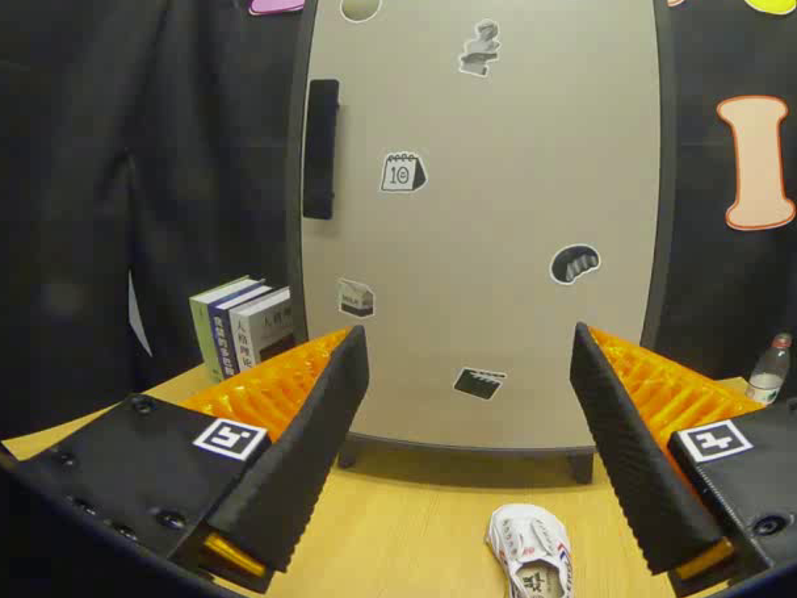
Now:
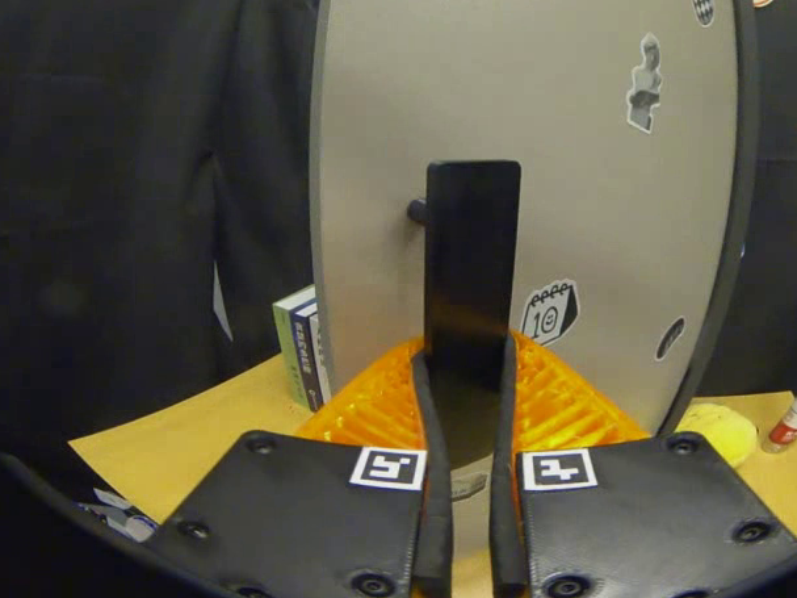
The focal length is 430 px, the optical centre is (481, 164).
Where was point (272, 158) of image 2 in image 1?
[195, 150]
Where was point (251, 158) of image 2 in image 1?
[176, 151]
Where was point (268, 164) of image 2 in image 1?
[191, 156]
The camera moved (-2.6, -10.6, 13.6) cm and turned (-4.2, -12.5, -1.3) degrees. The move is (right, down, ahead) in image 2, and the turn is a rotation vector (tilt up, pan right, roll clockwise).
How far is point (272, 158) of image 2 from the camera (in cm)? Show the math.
Same point in image 1: (195, 150)
Lens distortion: too large to triangulate
Depth ~ 86.3 cm
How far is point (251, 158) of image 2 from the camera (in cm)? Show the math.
Same point in image 1: (176, 151)
Lens distortion: too large to triangulate
Depth ~ 87.0 cm
